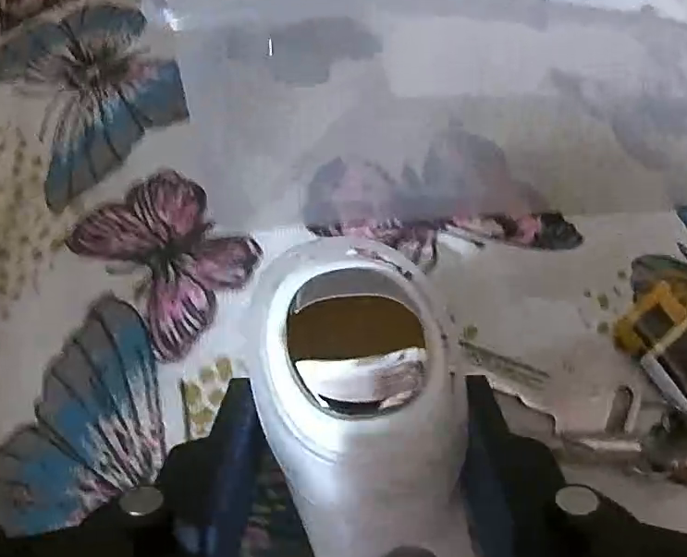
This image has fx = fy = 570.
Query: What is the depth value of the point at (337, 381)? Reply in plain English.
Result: From the viewpoint of this photo, the point at (337, 381) is 10.4 cm away.
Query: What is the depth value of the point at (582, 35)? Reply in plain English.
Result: From the viewpoint of this photo, the point at (582, 35) is 10.1 cm away.
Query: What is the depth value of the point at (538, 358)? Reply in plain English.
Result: From the viewpoint of this photo, the point at (538, 358) is 14.1 cm away.
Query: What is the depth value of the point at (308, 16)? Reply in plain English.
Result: From the viewpoint of this photo, the point at (308, 16) is 9.2 cm away.
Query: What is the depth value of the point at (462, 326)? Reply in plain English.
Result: From the viewpoint of this photo, the point at (462, 326) is 14.4 cm away.
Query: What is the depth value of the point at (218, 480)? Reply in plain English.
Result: From the viewpoint of this photo, the point at (218, 480) is 8.6 cm away.
